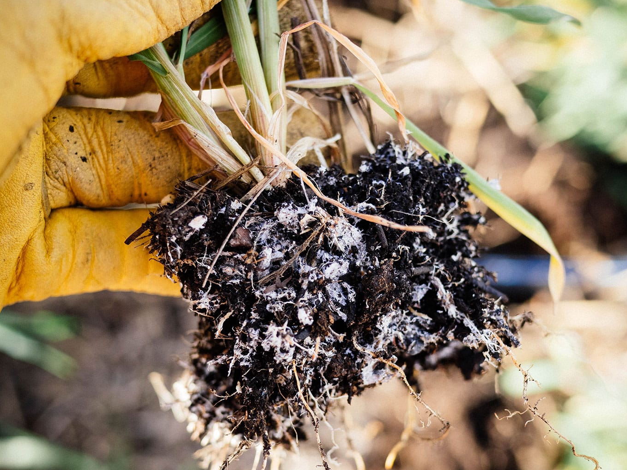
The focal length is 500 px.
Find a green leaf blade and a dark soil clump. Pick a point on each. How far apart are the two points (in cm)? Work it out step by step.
Green leaf blade: at (489, 199), depth ≈ 17.0 cm
Dark soil clump: at (326, 292), depth ≈ 14.5 cm
Difference in the image plane ≈ 6.2 cm
Depth difference = 17.0 - 14.5 = 2.5 cm
Straight-line distance = √(difference in the image plane² + depth difference²) = √(6.2² + 2.5²) = 6.7 cm
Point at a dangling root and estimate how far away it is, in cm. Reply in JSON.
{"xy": [318, 437], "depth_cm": 15.1}
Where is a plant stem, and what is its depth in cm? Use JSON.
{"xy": [193, 107], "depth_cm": 14.7}
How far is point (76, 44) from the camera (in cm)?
12.2
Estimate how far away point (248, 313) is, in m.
0.14
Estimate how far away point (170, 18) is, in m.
0.14
